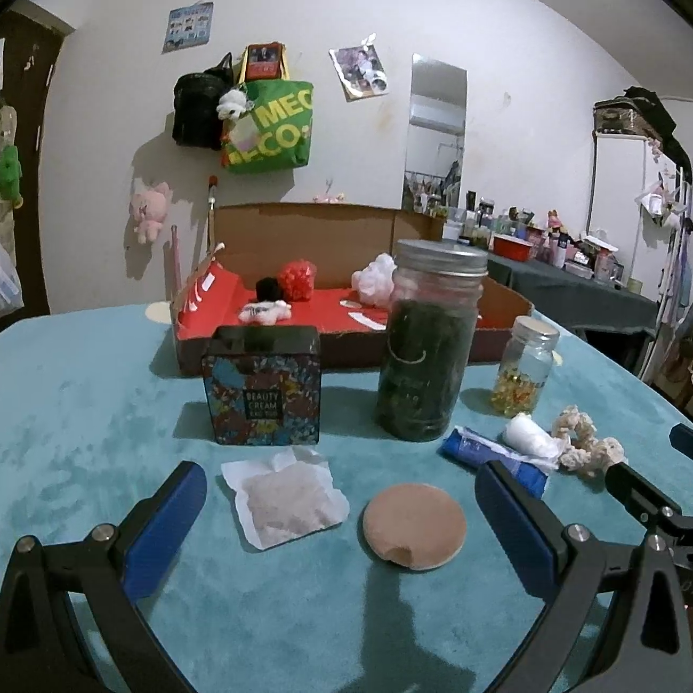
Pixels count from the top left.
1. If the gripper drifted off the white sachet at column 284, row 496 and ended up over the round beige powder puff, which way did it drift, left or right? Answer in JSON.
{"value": "right"}
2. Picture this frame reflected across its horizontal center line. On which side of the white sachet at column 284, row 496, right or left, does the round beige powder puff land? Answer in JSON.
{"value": "right"}
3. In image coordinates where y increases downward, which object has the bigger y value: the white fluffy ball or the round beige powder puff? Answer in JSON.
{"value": "the round beige powder puff"}
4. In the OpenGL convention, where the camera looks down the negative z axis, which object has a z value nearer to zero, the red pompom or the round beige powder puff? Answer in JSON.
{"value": "the round beige powder puff"}
